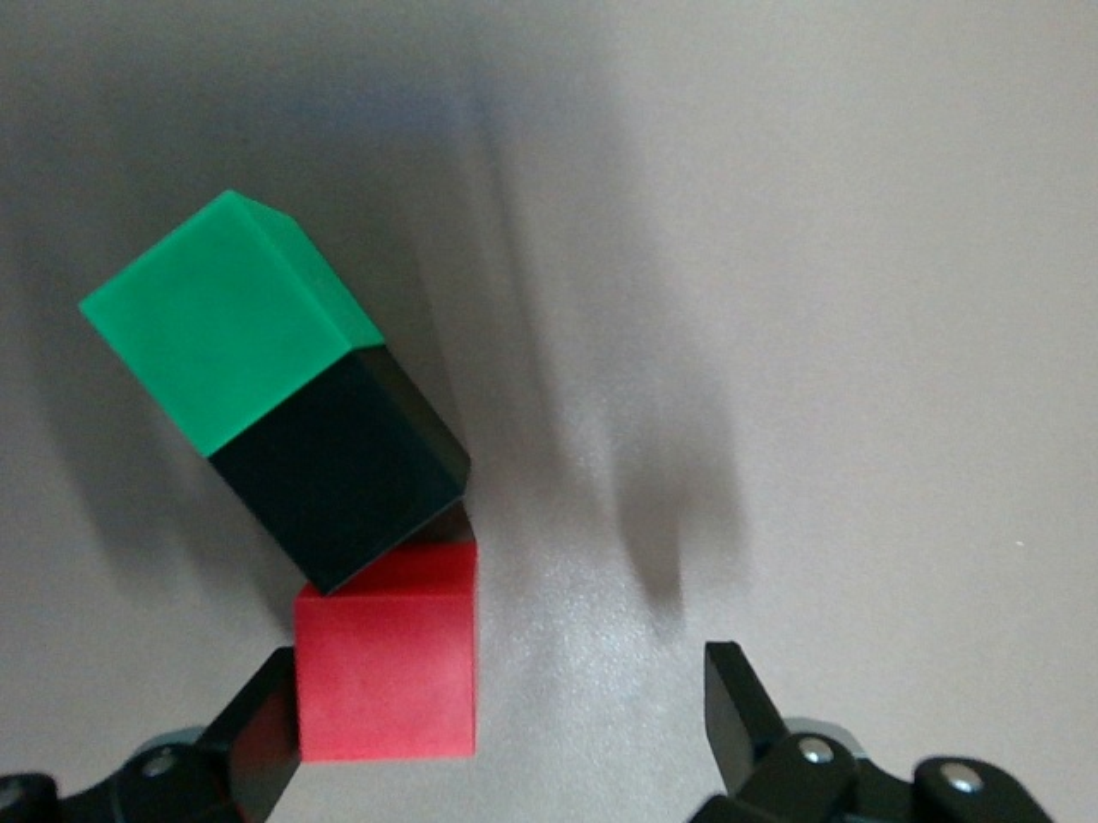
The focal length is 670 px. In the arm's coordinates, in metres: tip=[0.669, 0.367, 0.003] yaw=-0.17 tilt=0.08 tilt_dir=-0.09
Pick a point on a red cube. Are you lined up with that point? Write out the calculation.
Red cube: at (386, 671)
Going straight down, the gripper lands at: (509, 651)
Error right in the picture ≈ -0.025 m
Error up in the picture ≈ 0.013 m (measured in the arm's xy plane; from this camera angle, the point appears below the landing spot)
Picture right, in the arm's axes = (cos(yaw), sin(yaw)) = (cos(-0.17), sin(-0.17)) = (0.986, -0.169)
Picture up, in the arm's axes = (-sin(yaw), cos(yaw)) = (0.169, 0.986)
Move = error right × picture right + error up × picture up = -0.025 × (0.986, -0.169) + 0.013 × (0.169, 0.986) = (-0.022, 0.017) m
Goal = tip + move = (0.669, 0.367) + (-0.022, 0.017) = (0.647, 0.384) m
Distance to move = √((-0.022)² + 0.017²) = 0.028 m
Lined up (within 0.02 m)? 0.028 ≥ 0.02, so no
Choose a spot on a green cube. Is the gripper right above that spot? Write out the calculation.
Green cube: at (223, 328)
Going straight down, the gripper lands at: (509, 651)
Error right in the picture ≈ -0.050 m
Error up in the picture ≈ 0.080 m
Picture right, in the arm's axes = (cos(yaw), sin(yaw)) = (cos(-0.17), sin(-0.17)) = (0.986, -0.169)
Picture up, in the arm's axes = (-sin(yaw), cos(yaw)) = (0.169, 0.986)
Move = error right × picture right + error up × picture up = -0.050 × (0.986, -0.169) + 0.080 × (0.169, 0.986) = (-0.036, 0.087) m
Goal = tip + move = (0.669, 0.367) + (-0.036, 0.087) = (0.633, 0.454) m
Distance to move = √((-0.036)² + 0.087²) = 0.094 m
Lined up (within 0.02 m)? 0.094 ≥ 0.02, so no
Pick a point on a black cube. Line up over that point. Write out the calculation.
Black cube: at (343, 472)
Going straight down, the gripper lands at: (509, 651)
Error right in the picture ≈ -0.031 m
Error up in the picture ≈ 0.054 m
Picture right, in the arm's axes = (cos(yaw), sin(yaw)) = (cos(-0.17), sin(-0.17)) = (0.986, -0.169)
Picture up, in the arm's axes = (-sin(yaw), cos(yaw)) = (0.169, 0.986)
Move = error right × picture right + error up × picture up = -0.031 × (0.986, -0.169) + 0.054 × (0.169, 0.986) = (-0.021, 0.058) m
Goal = tip + move = (0.669, 0.367) + (-0.021, 0.058) = (0.648, 0.425) m
Distance to move = √((-0.021)² + 0.058²) = 0.062 m
Lined up to begin with (within 0.02 m)? 0.062 ≥ 0.02, so no
